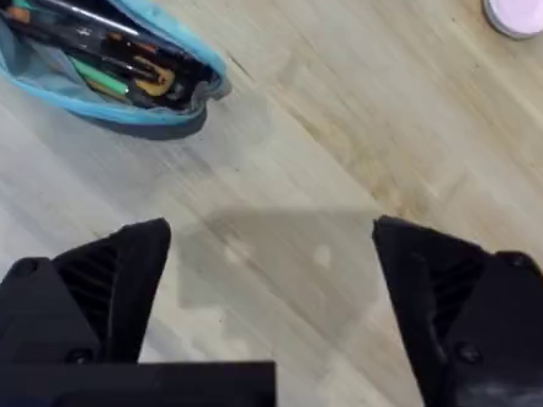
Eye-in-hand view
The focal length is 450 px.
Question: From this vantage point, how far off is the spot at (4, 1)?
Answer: 37.0 cm.

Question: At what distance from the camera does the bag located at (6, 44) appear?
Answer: 33.5 cm.

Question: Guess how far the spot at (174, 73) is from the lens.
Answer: 40.3 cm.

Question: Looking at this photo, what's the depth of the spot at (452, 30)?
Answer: 46.2 cm.

